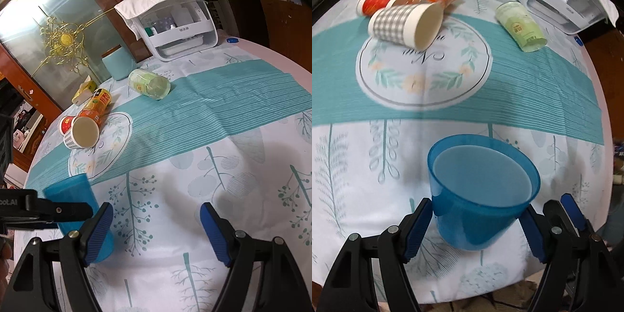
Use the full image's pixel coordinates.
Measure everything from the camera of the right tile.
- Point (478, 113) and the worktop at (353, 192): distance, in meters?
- Looks like 0.180 meters.
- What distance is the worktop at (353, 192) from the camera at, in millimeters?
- 129 millimeters.
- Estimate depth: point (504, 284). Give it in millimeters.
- 183 millimeters from the camera.
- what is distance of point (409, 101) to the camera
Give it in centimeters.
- 15.5 centimeters from the camera.
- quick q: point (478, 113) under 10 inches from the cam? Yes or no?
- yes
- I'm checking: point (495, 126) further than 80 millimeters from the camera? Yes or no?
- yes
